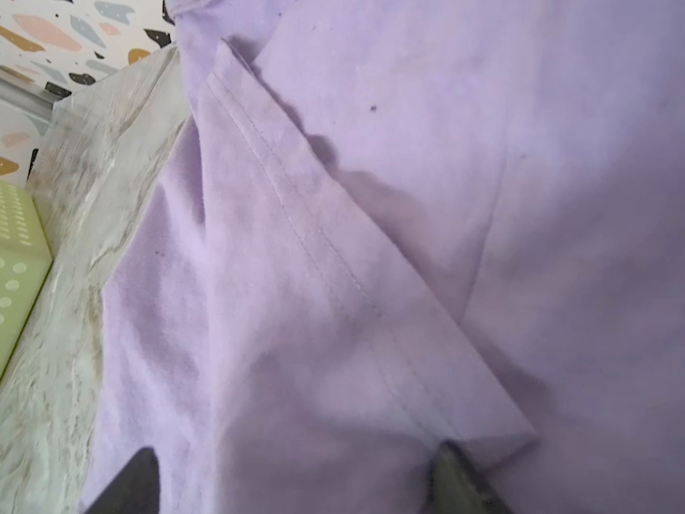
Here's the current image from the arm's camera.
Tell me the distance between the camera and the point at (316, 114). 0.152 meters
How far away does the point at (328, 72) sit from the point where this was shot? 0.155 meters
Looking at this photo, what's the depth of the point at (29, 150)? 0.542 meters
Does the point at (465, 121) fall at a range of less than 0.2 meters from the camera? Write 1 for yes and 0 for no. 1
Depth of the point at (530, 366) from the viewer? 0.097 meters
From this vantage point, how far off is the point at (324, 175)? 0.135 meters
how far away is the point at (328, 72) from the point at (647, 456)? 0.135 meters
